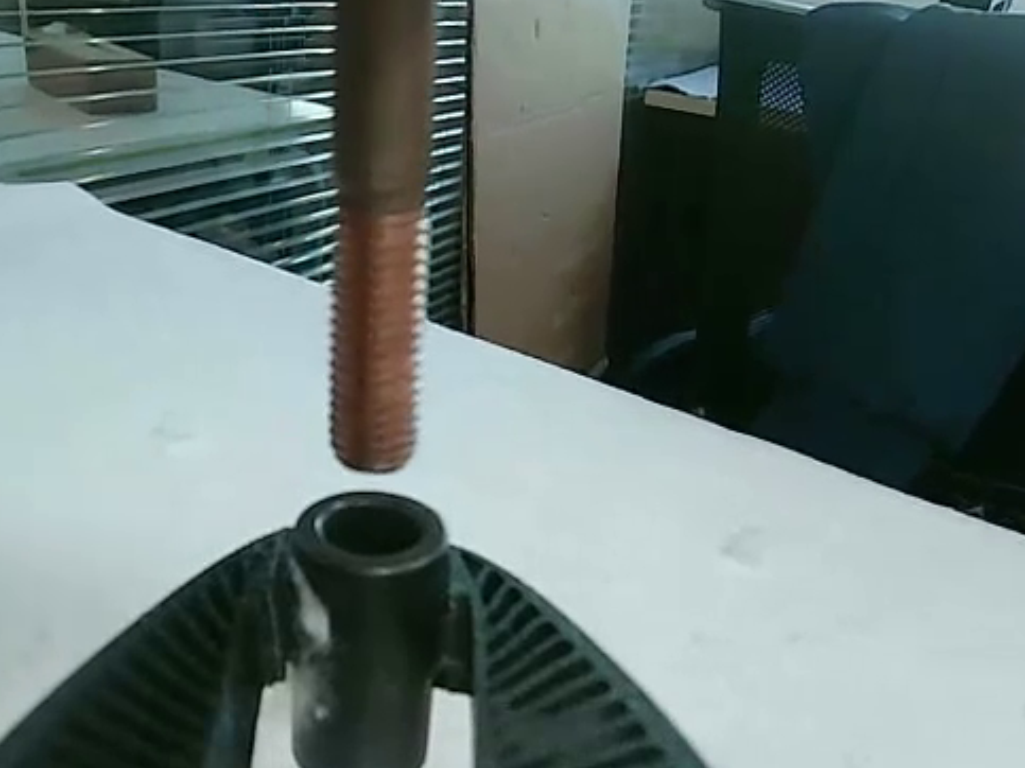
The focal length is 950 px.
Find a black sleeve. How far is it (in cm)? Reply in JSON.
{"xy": [370, 631], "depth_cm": 11.9}
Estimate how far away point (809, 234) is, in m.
0.457
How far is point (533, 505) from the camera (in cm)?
38.8
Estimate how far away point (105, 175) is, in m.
0.856
